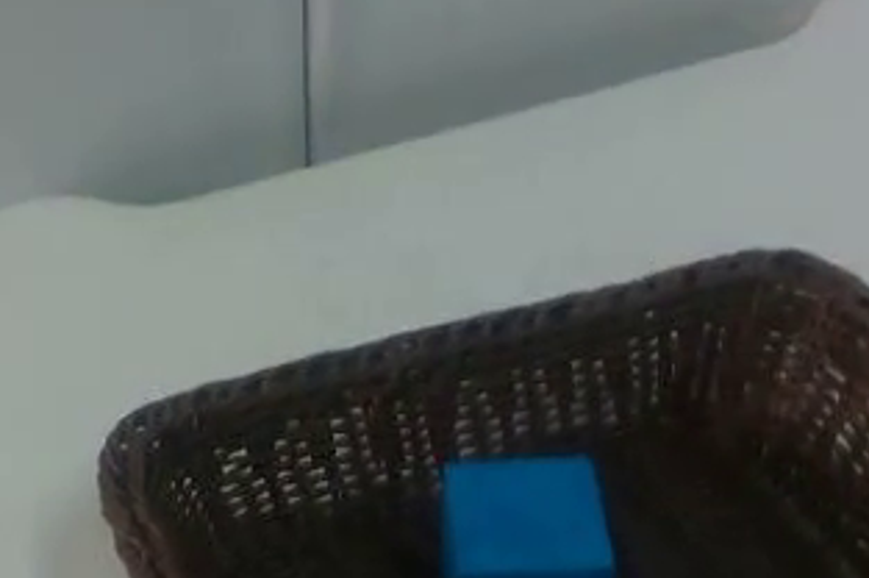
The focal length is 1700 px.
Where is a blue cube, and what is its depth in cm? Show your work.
Location: (528, 546)
Opposite edges: (446, 567), (612, 558)
Size in the image = sqrt((612 - 446)^2 + (567 - 558)^2) = 166 px
True size: about 5.2 cm
Depth = focal length * true size / size in the image = 1700 * 5.2 / 166 = 53.3 cm
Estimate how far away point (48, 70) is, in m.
0.754
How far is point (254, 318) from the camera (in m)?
0.730
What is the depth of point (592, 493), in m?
0.555
